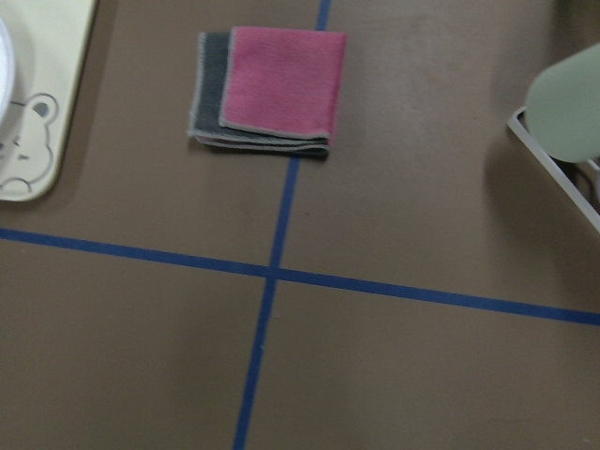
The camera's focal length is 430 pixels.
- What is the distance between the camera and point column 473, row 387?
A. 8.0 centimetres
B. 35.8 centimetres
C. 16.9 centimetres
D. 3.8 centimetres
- B.
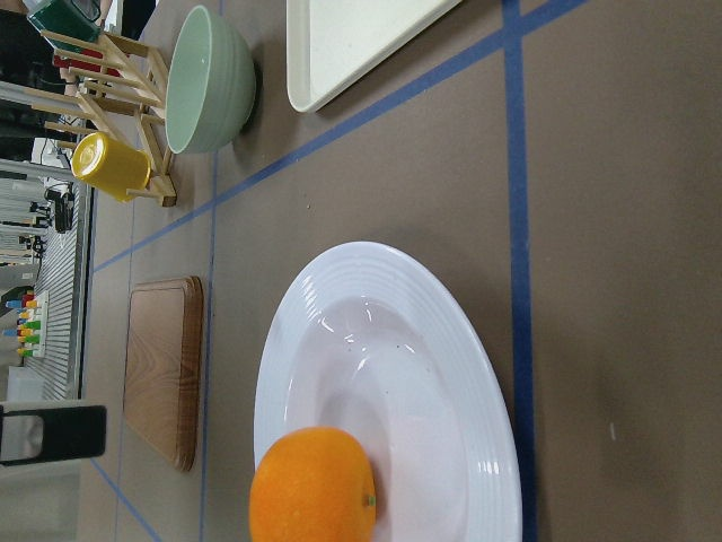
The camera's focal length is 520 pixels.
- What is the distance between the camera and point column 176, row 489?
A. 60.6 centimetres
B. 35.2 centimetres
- A.
